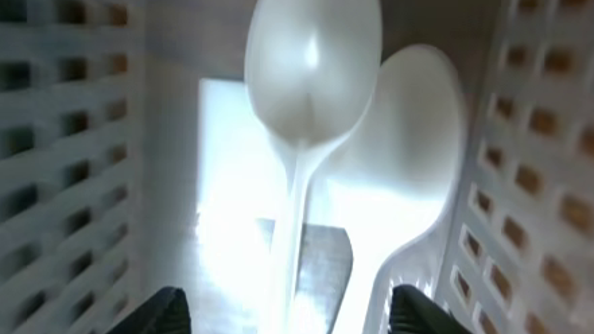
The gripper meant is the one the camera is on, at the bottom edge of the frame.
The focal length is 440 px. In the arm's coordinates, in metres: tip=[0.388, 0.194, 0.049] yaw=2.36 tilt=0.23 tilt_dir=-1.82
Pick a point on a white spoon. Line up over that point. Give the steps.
White spoon: at (391, 171)
Where the gripper would land: (300, 227)
Error right in the picture ~ 0.028 m
Error up in the picture ~ 0.021 m
Picture right, in the arm's axes = (cos(yaw), sin(yaw)) = (cos(2.36), sin(2.36)) = (-0.710, 0.704)
Picture up, in the arm's axes = (-sin(yaw), cos(yaw)) = (-0.704, -0.710)
Move = error right * picture right + error up * picture up = 0.028 * (-0.710, 0.704) + 0.021 * (-0.704, -0.710) = (-0.035, 0.005) m
New position = tip + move = (0.388, 0.194) + (-0.035, 0.005) = (0.353, 0.199) m
Distance to move = sqrt((-0.035)**2 + 0.005**2) = 0.035 m
Lined up already (within 0.02 m)? 0.035 >= 0.02, so no
